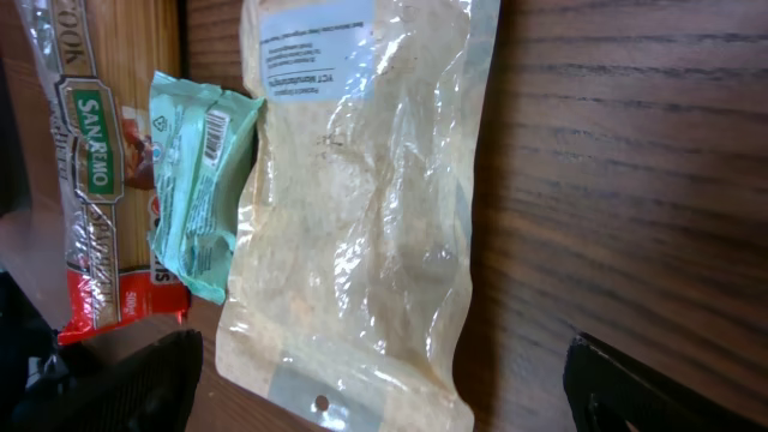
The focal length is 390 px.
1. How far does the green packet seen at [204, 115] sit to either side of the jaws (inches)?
3.8 inches to the left
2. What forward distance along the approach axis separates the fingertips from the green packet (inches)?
5.6 inches
